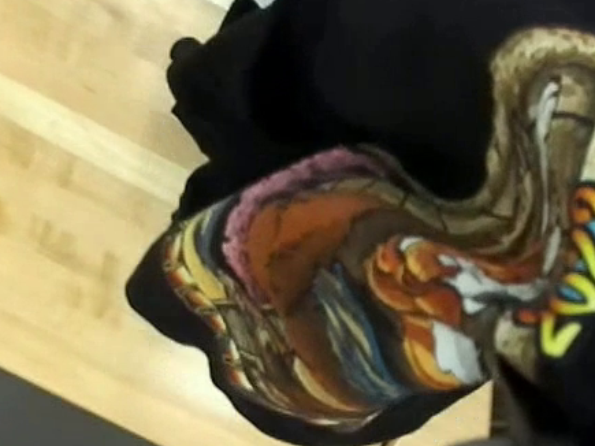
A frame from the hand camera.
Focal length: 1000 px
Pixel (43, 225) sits 69.1 centimeters from the camera.
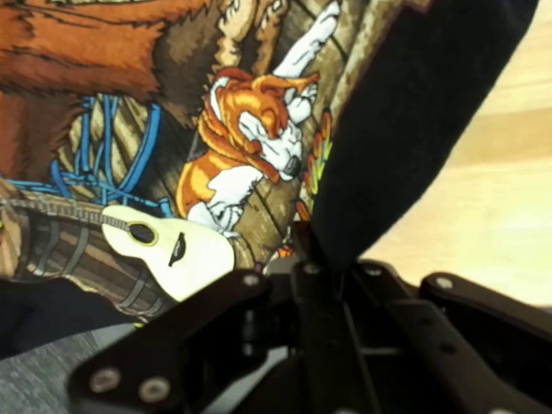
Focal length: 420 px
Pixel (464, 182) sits 22.0 centimeters from the camera.
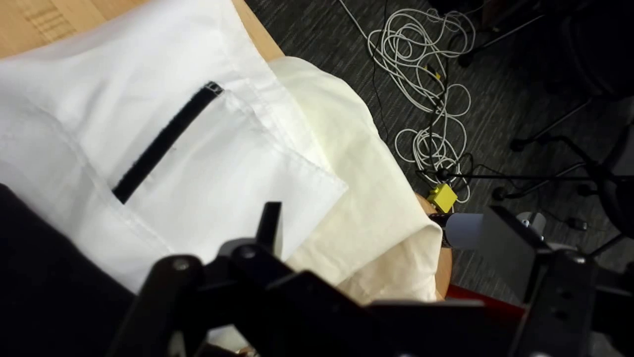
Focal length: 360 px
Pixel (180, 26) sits 31.1 centimeters from the camera.
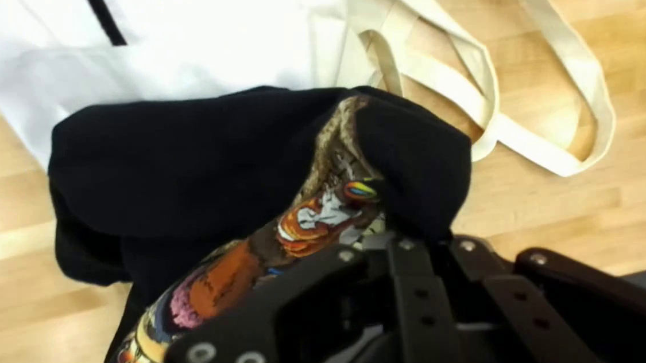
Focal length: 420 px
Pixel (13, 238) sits 41.4 centimeters from the camera.
